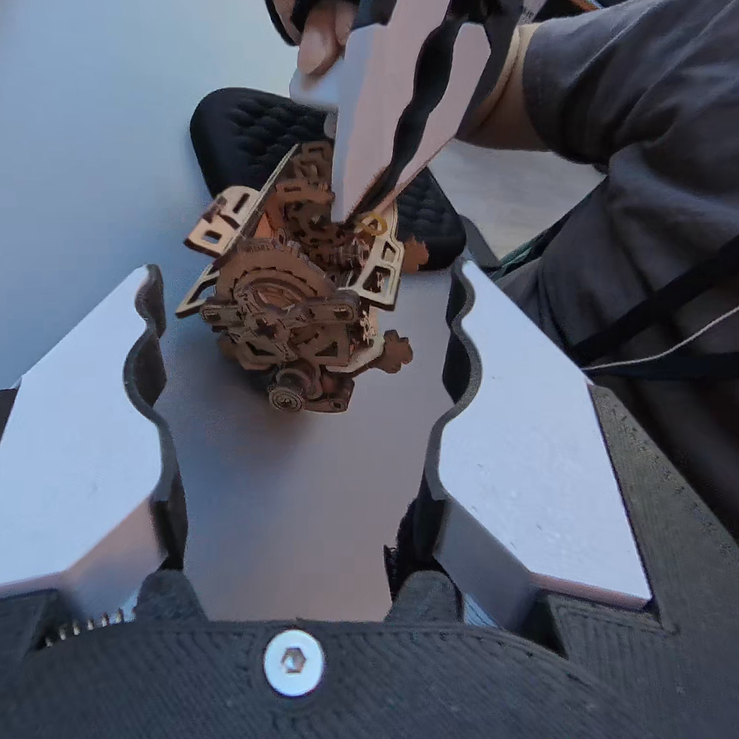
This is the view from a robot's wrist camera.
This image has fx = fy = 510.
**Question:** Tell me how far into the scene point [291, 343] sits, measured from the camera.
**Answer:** about 0.160m

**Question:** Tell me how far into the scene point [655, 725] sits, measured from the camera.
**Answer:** about 0.057m

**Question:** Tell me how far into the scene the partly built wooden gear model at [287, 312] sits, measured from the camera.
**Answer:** about 0.152m

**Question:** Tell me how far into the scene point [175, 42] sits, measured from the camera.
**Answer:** about 0.297m

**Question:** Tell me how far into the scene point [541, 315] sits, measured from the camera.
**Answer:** about 0.436m

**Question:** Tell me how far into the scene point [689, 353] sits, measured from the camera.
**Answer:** about 0.332m

